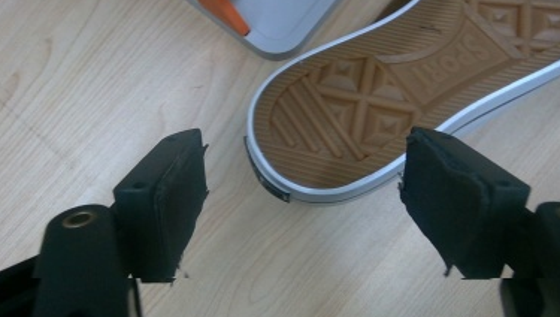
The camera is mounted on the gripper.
estimated depth of the spot at (203, 24) (inches): 8.8
sensor-to-spot at (368, 91) distance (inches): 5.7
the spot at (26, 186) observed depth (inches): 8.6
distance from camera to the spot at (387, 211) (inches): 8.1
estimated 3D distance, the spot at (368, 91) to the spot at (11, 168) (inches): 9.4
depth at the spot at (481, 139) (inches): 8.1
